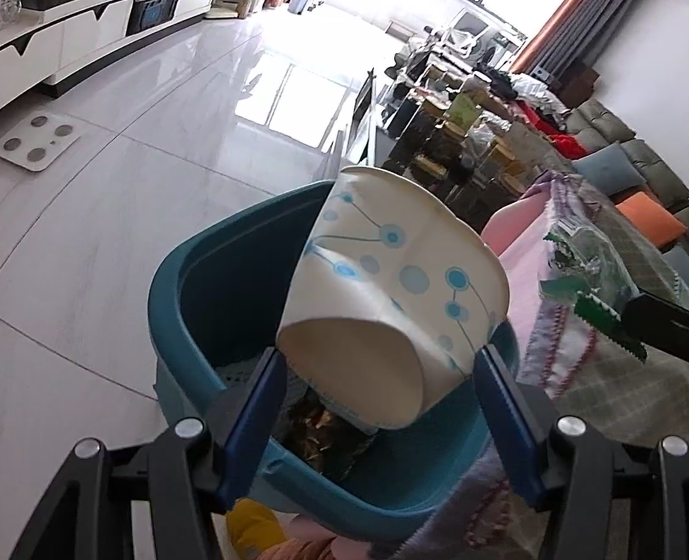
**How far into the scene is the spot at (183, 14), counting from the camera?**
About 167.8 centimetres.

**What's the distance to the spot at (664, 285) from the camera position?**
About 27.5 centimetres.

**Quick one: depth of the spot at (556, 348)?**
Maybe 16.6 centimetres.

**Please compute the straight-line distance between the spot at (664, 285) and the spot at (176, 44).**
roughly 228.1 centimetres

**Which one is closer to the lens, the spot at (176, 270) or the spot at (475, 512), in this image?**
Pretty sure it's the spot at (475, 512).

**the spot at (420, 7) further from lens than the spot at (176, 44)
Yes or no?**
Yes

